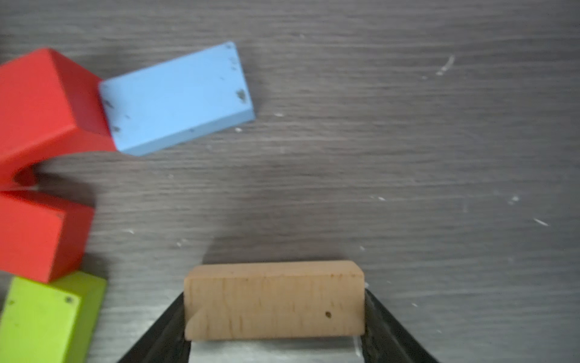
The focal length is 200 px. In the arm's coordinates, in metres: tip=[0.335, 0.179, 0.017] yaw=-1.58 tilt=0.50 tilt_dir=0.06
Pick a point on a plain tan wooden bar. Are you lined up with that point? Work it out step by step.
Plain tan wooden bar: at (273, 295)
Spot straight below the gripper: (278, 298)
Error right in the picture ≈ -0.001 m
Error up in the picture ≈ 0.008 m
Picture right, in the arm's axes = (cos(yaw), sin(yaw)) = (cos(-1.58), sin(-1.58)) = (-0.009, -1.000)
Picture up, in the arm's axes = (-sin(yaw), cos(yaw)) = (1.000, -0.009)
Move = error right * picture right + error up * picture up = -0.001 * (-0.009, -1.000) + 0.008 * (1.000, -0.009) = (0.008, 0.001) m
Target = tip + move = (0.335, 0.179) + (0.008, 0.001) = (0.343, 0.180) m
Length of the move = sqrt(0.008^2 + 0.001^2) = 0.008 m
Lined up (within 0.02 m)? 0.008 < 0.02, so yes
